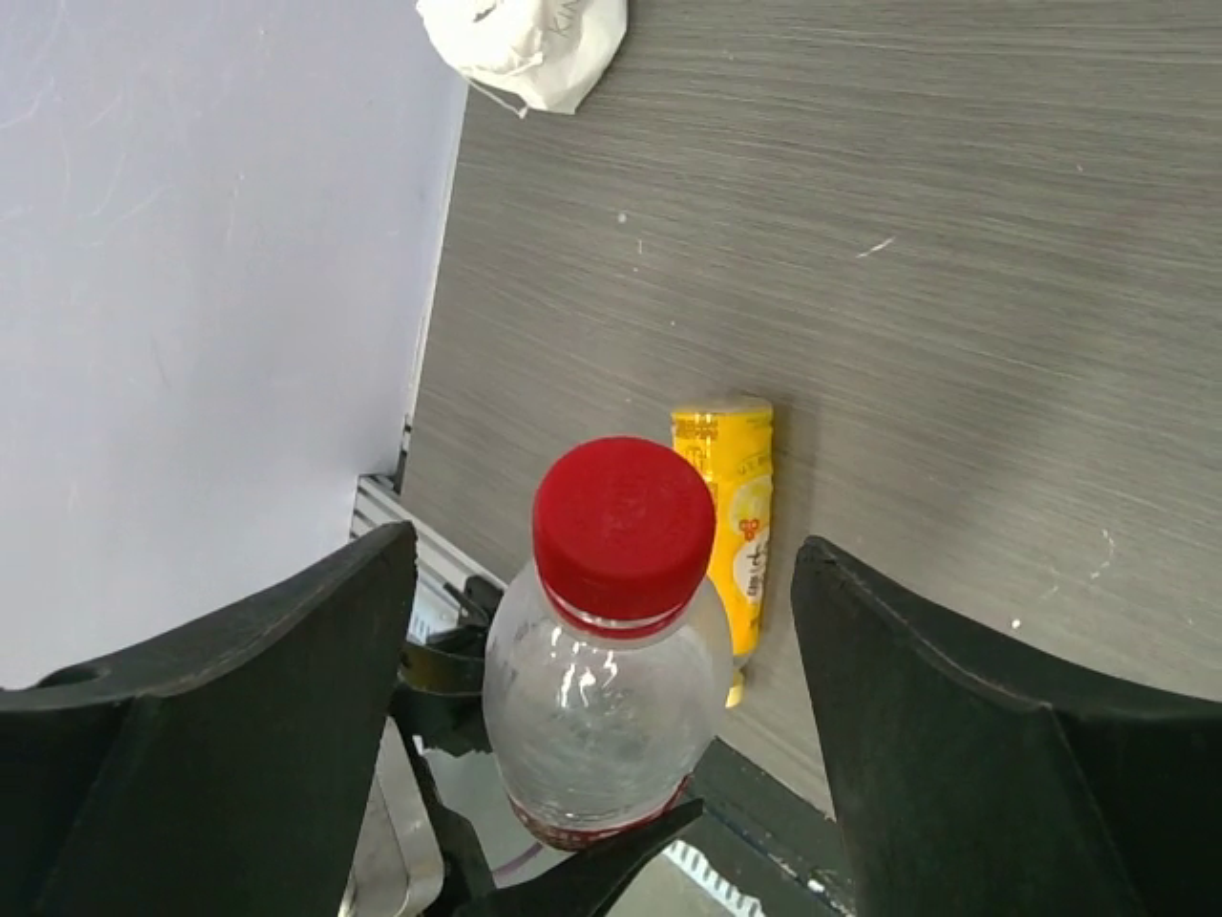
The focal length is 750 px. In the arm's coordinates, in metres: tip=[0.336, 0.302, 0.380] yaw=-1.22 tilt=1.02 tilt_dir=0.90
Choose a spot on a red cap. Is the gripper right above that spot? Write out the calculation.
Red cap: at (625, 520)
Spot straight below the gripper: (1019, 462)
Offset right in the image ≈ 0.019 m (as if seen from straight overhead; perspective puts the point's pixel left of the landing spot)
Offset up in the image ≈ 0.009 m (as if seen from straight overhead; perspective puts the point's pixel below the landing spot)
Image right, in the arm's axes = (cos(yaw), sin(yaw)) = (cos(-1.22), sin(-1.22)) = (0.344, -0.939)
Image up, in the arm's axes = (-sin(yaw), cos(yaw)) = (0.939, 0.344)
Move = offset right * image right + offset up * image up = 0.019 * (0.344, -0.939) + 0.009 * (0.939, 0.344) = (0.015, -0.015) m
Target = tip + move = (0.336, 0.302) + (0.015, -0.015) = (0.351, 0.287) m
Length of the move = sqrt(0.015^2 + (-0.015)^2) = 0.021 m
Lined up (within 0.02 m)? 0.021 >= 0.02, so no
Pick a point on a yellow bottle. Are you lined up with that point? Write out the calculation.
Yellow bottle: at (722, 438)
Spot straight below the gripper: (1019, 462)
Offset right in the image ≈ -0.157 m
Offset up in the image ≈ 0.012 m
Image right, in the arm's axes = (cos(yaw), sin(yaw)) = (cos(-1.22), sin(-1.22)) = (0.344, -0.939)
Image up, in the arm's axes = (-sin(yaw), cos(yaw)) = (0.939, 0.344)
Move = offset right * image right + offset up * image up = -0.157 * (0.344, -0.939) + 0.012 * (0.939, 0.344) = (-0.043, 0.152) m
Target = tip + move = (0.336, 0.302) + (-0.043, 0.152) = (0.293, 0.454) m
Length of the move = sqrt((-0.043)^2 + 0.152^2) = 0.158 m
Lined up (within 0.02 m)? 0.158 >= 0.02, so no
